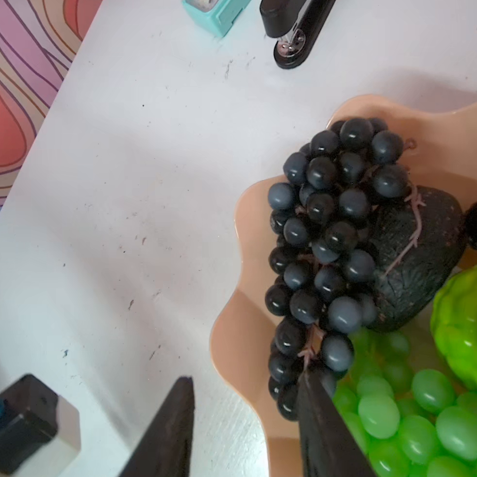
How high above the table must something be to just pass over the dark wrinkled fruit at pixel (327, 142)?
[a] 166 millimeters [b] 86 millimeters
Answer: b
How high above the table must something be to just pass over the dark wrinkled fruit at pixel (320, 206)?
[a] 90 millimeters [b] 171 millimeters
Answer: a
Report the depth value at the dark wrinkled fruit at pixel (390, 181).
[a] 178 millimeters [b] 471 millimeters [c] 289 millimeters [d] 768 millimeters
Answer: a
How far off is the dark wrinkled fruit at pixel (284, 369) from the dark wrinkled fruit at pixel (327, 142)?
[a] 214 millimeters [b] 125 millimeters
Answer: b
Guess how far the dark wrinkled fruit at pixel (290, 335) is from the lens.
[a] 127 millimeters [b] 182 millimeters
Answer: b
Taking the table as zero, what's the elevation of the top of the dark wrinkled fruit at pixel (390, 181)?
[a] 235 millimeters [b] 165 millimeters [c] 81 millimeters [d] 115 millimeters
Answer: c
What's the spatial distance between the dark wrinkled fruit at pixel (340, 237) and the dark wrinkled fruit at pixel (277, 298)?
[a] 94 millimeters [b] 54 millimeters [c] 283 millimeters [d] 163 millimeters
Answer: b
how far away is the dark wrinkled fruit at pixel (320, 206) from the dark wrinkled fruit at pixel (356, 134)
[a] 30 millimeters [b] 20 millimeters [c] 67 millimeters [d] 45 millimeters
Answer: d
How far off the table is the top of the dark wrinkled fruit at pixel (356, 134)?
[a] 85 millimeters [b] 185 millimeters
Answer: a
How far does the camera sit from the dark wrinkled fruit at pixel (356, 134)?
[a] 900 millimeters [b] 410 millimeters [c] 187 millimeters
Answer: c
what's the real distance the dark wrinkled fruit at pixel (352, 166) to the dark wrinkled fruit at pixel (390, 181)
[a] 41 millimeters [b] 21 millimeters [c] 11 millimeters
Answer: b
